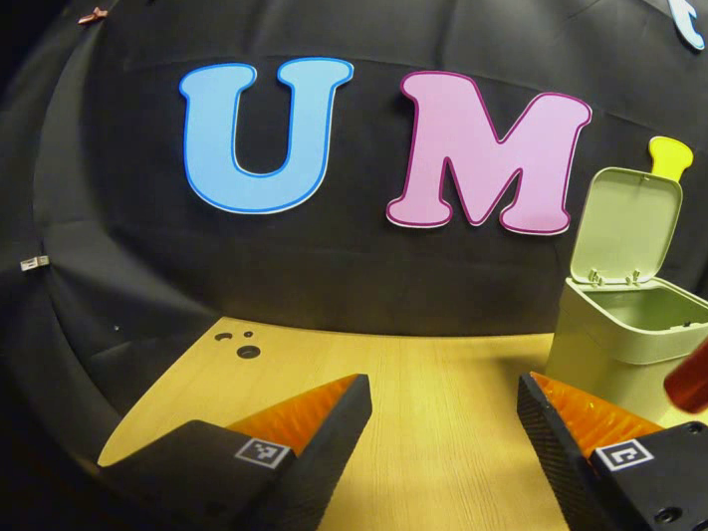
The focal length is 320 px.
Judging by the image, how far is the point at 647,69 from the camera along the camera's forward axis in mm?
320

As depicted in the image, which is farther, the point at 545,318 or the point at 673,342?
the point at 545,318

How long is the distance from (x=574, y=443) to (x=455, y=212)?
1.600 feet

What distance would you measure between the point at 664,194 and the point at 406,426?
57.7 centimetres

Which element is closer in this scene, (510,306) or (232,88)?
(232,88)

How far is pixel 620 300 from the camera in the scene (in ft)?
1.23

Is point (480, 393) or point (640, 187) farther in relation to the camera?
point (480, 393)

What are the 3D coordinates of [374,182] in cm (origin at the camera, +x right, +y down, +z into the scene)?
(3.0, -15.1, 50.2)

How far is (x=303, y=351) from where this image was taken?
24.76 inches

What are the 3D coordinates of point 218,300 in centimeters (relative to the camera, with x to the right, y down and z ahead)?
(-29.7, 8.7, 64.5)

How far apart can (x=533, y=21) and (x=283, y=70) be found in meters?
0.45

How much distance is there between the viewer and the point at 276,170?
499mm

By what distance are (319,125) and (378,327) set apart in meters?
0.44

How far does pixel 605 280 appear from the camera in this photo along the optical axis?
1.214ft

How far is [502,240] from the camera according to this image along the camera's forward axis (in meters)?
0.53

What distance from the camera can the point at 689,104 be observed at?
1.064 feet

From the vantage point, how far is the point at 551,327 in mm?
612
